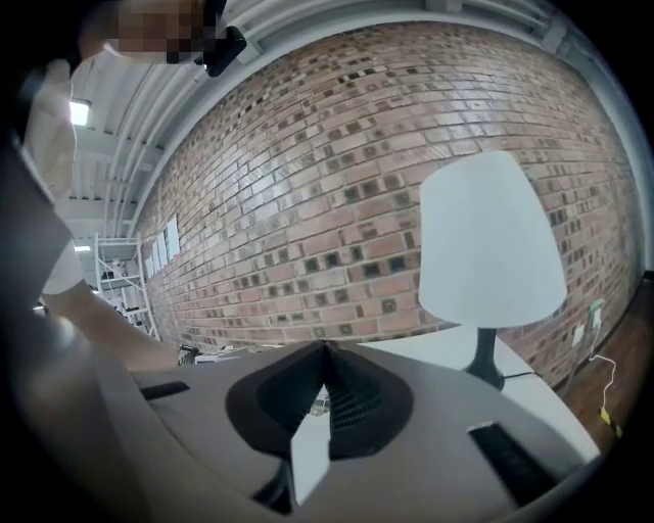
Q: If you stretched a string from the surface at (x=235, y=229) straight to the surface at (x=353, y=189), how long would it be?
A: about 0.501 m
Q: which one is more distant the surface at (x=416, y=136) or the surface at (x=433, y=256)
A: the surface at (x=416, y=136)
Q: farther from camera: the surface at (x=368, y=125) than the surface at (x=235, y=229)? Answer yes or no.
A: no
